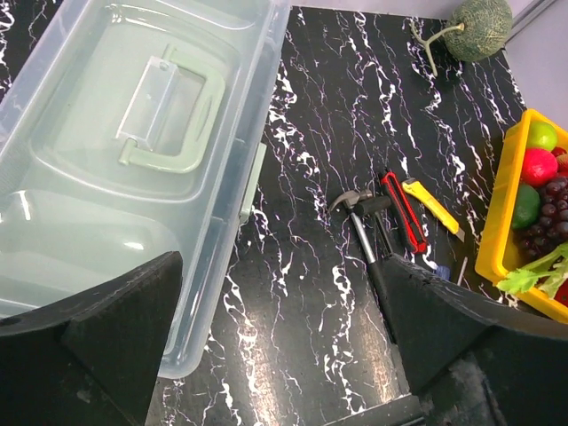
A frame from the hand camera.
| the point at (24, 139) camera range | 24.8 centimeters |
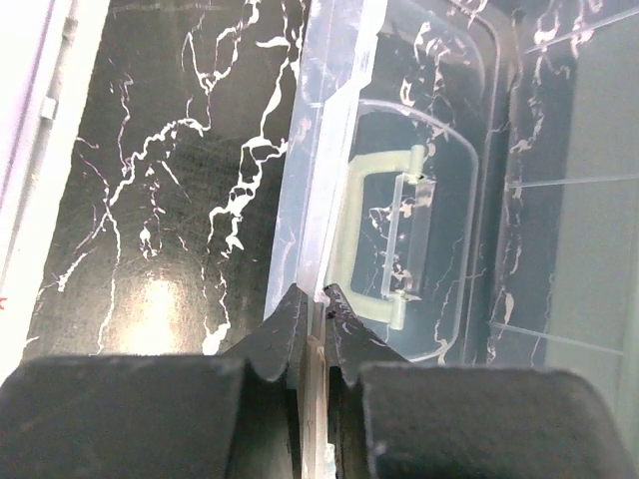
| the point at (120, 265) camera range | 24.9 centimeters |
